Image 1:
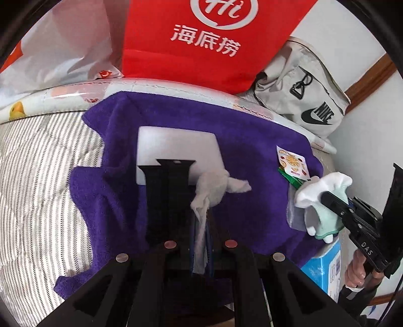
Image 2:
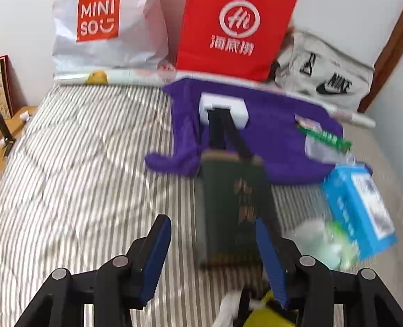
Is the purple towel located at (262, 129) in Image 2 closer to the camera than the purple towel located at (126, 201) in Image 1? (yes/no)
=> No
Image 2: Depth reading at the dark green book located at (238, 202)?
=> 20.8 cm
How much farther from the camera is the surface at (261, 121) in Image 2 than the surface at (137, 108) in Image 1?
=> 26.7 cm
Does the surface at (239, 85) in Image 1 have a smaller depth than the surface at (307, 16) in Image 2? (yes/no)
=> Yes
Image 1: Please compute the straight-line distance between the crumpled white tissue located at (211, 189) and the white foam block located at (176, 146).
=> 4.9 cm
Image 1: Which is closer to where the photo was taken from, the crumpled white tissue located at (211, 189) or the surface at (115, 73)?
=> The crumpled white tissue located at (211, 189)
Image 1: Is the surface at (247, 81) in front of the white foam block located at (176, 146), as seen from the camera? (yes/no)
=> No
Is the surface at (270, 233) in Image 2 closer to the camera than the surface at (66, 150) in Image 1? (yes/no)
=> Yes
